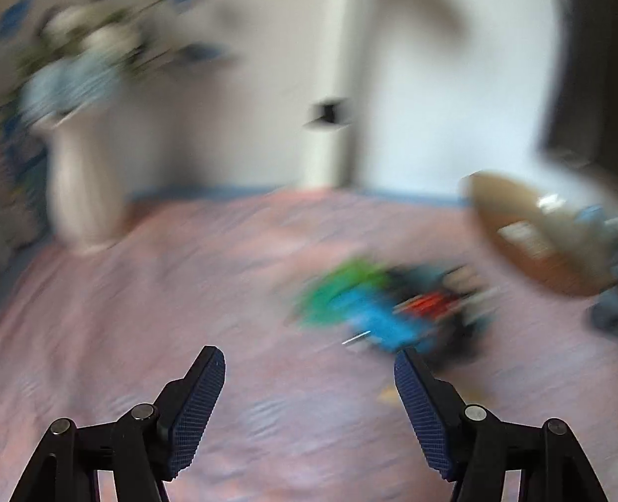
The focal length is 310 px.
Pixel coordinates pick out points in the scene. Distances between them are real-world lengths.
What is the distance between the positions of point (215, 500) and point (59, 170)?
32.3 cm

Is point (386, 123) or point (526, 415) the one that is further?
point (386, 123)

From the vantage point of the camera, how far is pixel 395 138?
43.6cm

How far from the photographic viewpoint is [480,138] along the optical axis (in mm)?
440

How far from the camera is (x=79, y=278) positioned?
0.828 feet

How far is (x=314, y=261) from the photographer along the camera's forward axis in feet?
0.988

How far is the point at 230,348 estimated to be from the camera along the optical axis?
21.8cm

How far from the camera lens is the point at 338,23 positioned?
0.864ft

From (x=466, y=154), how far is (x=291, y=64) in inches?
12.53

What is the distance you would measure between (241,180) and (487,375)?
412 millimetres

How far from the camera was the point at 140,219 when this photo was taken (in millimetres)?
332

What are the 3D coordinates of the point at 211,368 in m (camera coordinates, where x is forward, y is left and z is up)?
(0.096, 0.034, -0.040)

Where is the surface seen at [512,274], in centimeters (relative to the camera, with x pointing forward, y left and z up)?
(32.4, -25.6, -2.6)

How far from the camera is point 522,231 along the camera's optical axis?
373 mm

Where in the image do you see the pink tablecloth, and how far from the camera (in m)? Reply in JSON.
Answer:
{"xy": [161, 338], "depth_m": 0.216}

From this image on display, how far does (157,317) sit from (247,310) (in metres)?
0.079

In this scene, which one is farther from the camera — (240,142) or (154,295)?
(240,142)

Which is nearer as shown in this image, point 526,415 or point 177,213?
point 526,415

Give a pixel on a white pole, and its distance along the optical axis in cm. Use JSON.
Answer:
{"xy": [335, 90], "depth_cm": 31.4}
